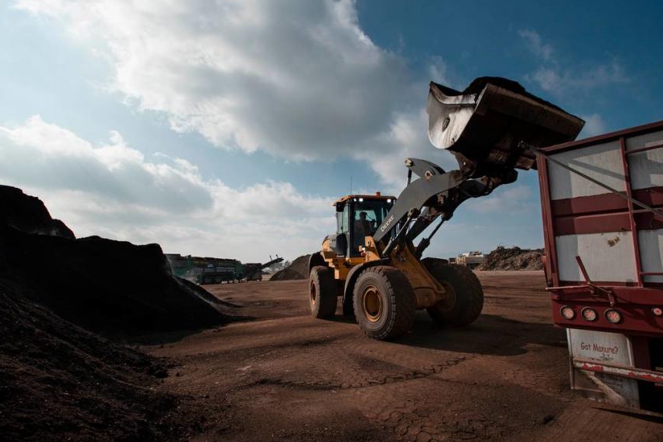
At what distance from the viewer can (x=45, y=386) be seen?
119 inches

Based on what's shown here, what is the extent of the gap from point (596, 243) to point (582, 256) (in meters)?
0.18

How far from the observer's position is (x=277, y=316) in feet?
35.2

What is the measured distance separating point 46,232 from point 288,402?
9.73m

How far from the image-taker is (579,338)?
3.41 m

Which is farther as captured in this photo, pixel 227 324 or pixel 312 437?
pixel 227 324

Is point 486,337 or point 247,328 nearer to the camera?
point 486,337

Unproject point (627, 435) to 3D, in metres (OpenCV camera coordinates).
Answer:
(2.38, 1.72, 2.87)

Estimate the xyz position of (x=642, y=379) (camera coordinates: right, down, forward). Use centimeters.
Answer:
(260, 132, 297)

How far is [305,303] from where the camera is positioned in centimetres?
1433

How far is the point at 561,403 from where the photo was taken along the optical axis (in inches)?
141

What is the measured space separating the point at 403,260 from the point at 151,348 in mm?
5085

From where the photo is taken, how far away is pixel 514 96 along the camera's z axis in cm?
443

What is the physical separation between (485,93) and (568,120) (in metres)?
1.35

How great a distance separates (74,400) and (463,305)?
613cm

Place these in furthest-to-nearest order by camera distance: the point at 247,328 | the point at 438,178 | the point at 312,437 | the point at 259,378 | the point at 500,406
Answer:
the point at 247,328 → the point at 438,178 → the point at 259,378 → the point at 500,406 → the point at 312,437

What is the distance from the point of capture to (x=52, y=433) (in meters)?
2.45

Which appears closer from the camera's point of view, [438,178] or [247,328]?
[438,178]

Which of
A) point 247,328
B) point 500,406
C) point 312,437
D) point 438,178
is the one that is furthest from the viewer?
point 247,328

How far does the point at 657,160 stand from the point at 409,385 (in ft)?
10.9

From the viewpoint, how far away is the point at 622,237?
127 inches

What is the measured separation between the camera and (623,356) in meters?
3.15

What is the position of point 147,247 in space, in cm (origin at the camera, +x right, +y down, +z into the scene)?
(-550, 80, 1102)
